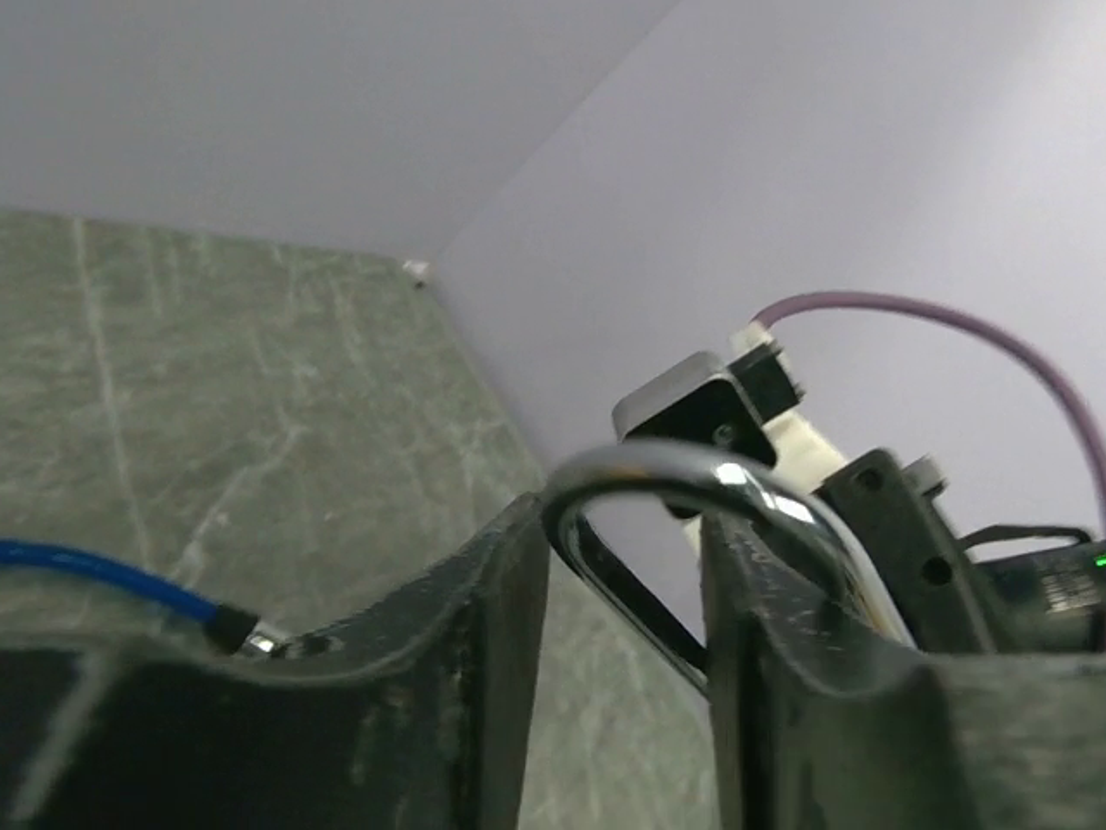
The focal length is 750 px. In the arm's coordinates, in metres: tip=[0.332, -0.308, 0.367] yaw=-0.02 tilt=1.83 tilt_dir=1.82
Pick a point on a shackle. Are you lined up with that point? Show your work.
Shackle: at (688, 476)
Where the gripper would land if it went straight down: below the picture
Gap right in the picture: about 0.002 m
Gap up in the picture: about -0.003 m
Picture right, in the arm's axes = (cos(yaw), sin(yaw)) = (cos(-0.02), sin(-0.02)) = (1.000, -0.020)
Picture up, in the arm's axes = (-sin(yaw), cos(yaw)) = (0.020, 1.000)
Move = gap right * picture right + gap up * picture up = 0.002 * (1.000, -0.020) + (-0.003) * (0.020, 1.000) = (0.002, -0.003) m
Target = tip + move = (0.332, -0.308) + (0.002, -0.003) = (0.334, -0.311) m
Length of the move = sqrt(0.002^2 + (-0.003)^2) = 0.004 m
Lined up (within 0.02 m)? 0.004 < 0.02, so yes
